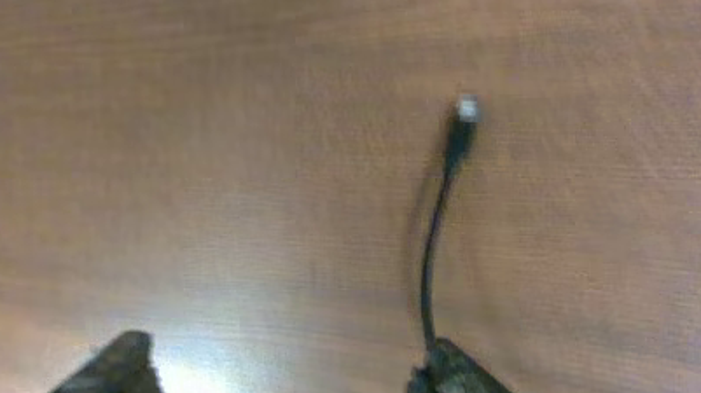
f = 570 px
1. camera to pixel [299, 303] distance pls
29.3 cm.
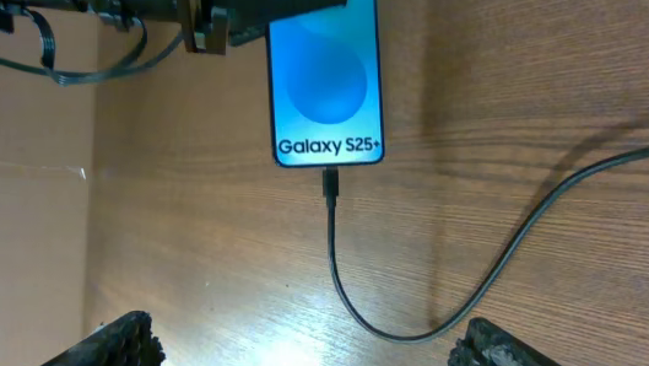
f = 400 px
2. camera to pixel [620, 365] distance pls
19.8 cm.
